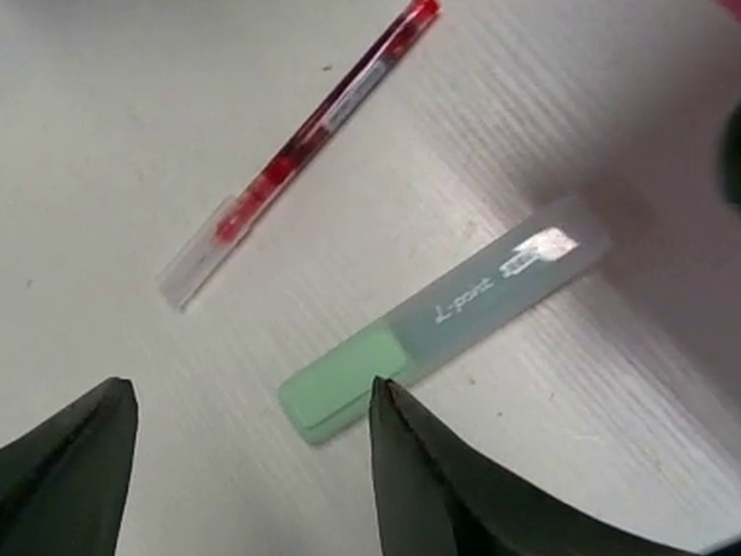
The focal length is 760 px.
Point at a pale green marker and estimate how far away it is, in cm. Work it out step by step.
Pixel: (563, 242)
Opposite edges: (293, 421), (594, 220)
Span in pixels = √((594 - 293)² + (421 - 220)²) = 362 px
True span ≈ 11.7 cm
Distance = focal length × true span / span in pixels = 760 × 11.7 / 362 = 24.6 cm
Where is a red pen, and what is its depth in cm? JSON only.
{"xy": [238, 212], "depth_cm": 27.5}
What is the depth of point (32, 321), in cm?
30.3
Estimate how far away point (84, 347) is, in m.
0.295
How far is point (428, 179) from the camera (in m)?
0.264
